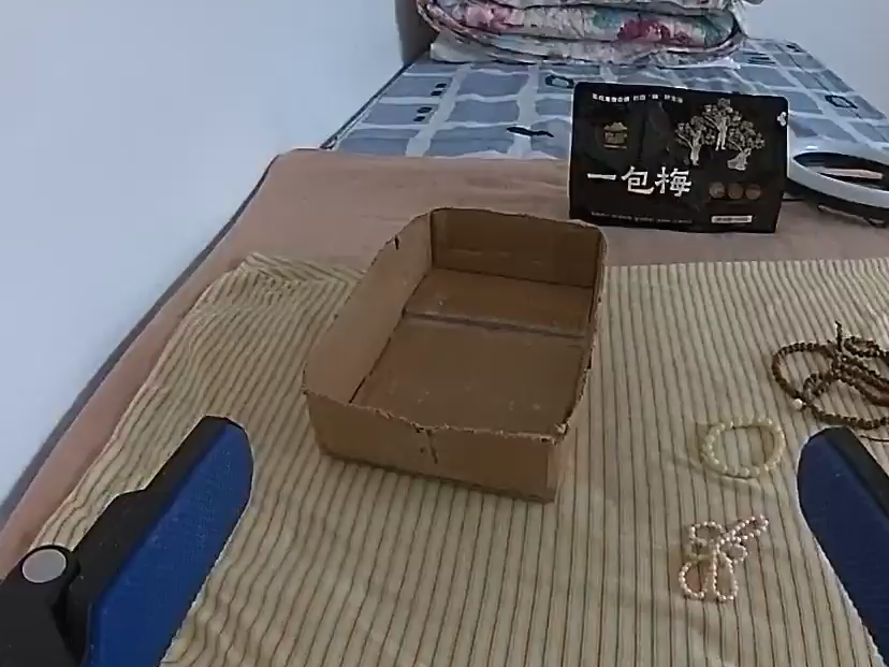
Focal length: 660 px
Q: Of the cardboard box located at (452, 364) and the black snack bag, which sits deeper in the scene? Reply in plain English.
A: For the cardboard box located at (452, 364) versus the black snack bag, the deeper object is the black snack bag.
Q: How about the cardboard box located at (452, 364), does it exceed 36 cm across?
A: No
Q: Quick check: width of the black snack bag? A rough figure will do. Reply in plain English.
A: The width of the black snack bag is 15 cm.
